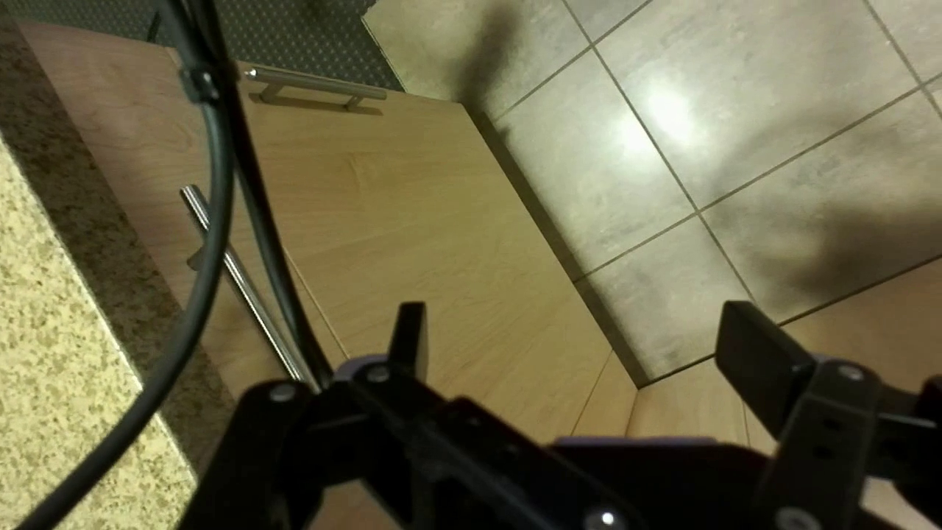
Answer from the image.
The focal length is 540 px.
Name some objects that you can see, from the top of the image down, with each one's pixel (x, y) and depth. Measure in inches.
dark gray floor mat: [329, 38], 45.2 in
light wooden cabinet: [377, 206], 22.2 in
light wooden cabinet: [892, 328], 24.2 in

